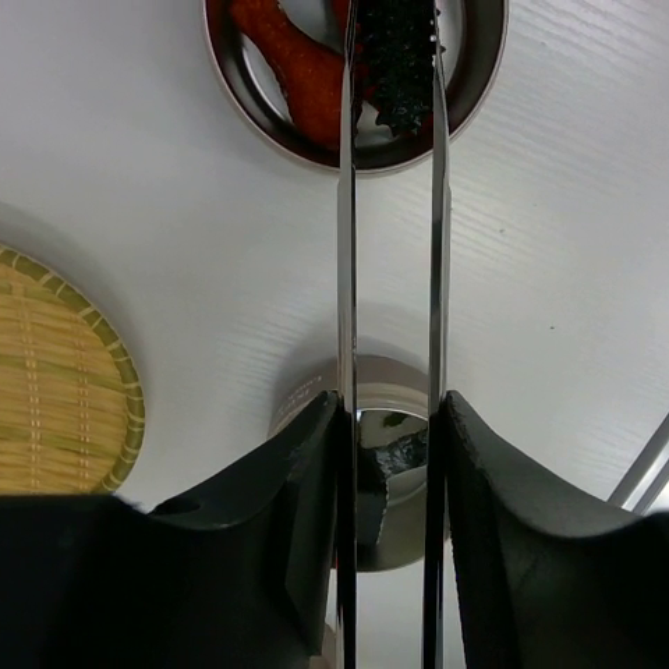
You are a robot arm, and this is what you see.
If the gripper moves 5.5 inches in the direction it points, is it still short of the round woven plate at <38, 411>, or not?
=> No.
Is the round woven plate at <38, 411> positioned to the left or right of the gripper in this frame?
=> left
